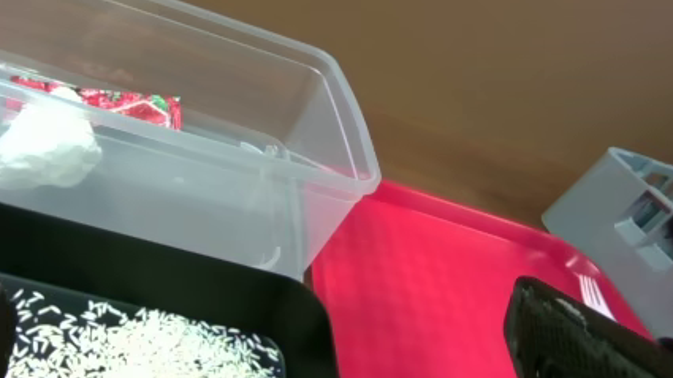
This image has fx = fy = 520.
Question: Along the tool's pointing axis, how far past the tip is the white tissue?
[A] 15.3cm
[B] 39.8cm
[C] 24.7cm
Answer: [A] 15.3cm

Question: What is the fingertip distance to the red snack wrapper?
[A] 5.2cm
[B] 18.1cm
[C] 33.9cm
[D] 9.7cm
Answer: [C] 33.9cm

Question: Determine the axial distance between the fingertips and the red tray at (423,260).
[A] 14.6cm
[B] 25.0cm
Answer: [B] 25.0cm

Question: Does the red tray appear on the left or right relative to the tool tip?
[A] left
[B] right
Answer: [B] right

Question: For alignment with the white tissue, is a left correction of the hand required?
[A] No
[B] Yes
Answer: [B] Yes

